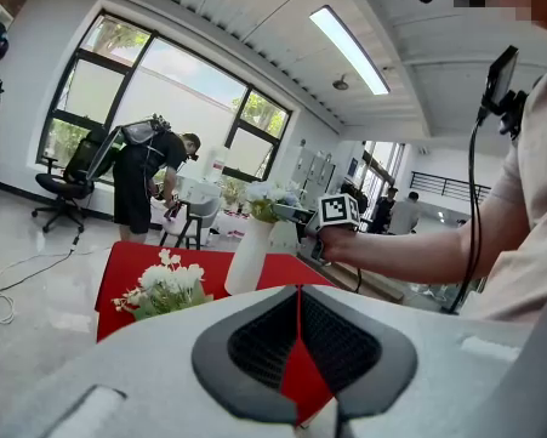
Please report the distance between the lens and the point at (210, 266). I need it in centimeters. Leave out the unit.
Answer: 67.5
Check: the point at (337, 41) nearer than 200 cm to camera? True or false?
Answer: true
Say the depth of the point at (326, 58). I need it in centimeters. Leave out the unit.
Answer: 178.6
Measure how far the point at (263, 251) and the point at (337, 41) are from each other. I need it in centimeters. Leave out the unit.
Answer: 183.7
